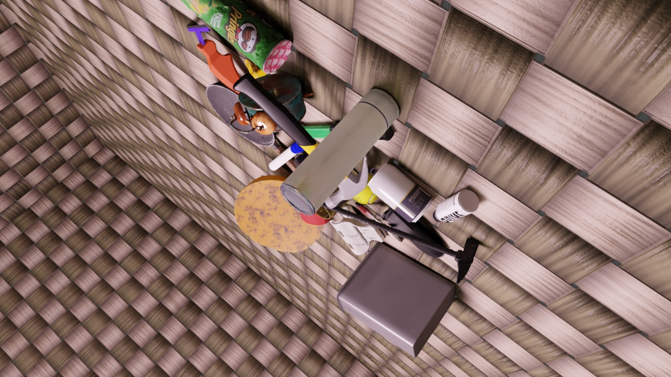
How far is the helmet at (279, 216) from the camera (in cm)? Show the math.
Edges: (247, 185), (302, 251)
True size across the line of sight ≈ 24.0 cm
Size in pixels = √((302 − 247)² + (251 − 185)²) = 86 px
Focal length ≈ 480 px
Depth = focal length × true size ÷ size in pixels = 480 × 24.0 ÷ 86 = 134.0 cm
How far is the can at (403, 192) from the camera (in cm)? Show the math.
Edges: (375, 173), (423, 213)
True size across the line of sight ≈ 11.9 cm
Size in pixels = √((423 − 375)² + (213 − 173)²) = 62 px
Depth = focal length × true size ÷ size in pixels = 480 × 11.9 ÷ 62 = 92.1 cm
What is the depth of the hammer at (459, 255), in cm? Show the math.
Edges: (328, 208), (459, 283)
True size across the line of sight ≈ 29.5 cm
Size in pixels = √((459 − 328)² + (283 − 208)²) = 151 px
Depth = focal length × true size ÷ size in pixels = 480 × 29.5 ÷ 151 = 93.8 cm
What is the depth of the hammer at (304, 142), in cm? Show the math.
Edges: (238, 79), (349, 174)
True size across the line of sight ≈ 26.5 cm
Size in pixels = √((349 − 238)² + (174 − 79)²) = 146 px
Depth = focal length × true size ÷ size in pixels = 480 × 26.5 ÷ 146 = 87.1 cm
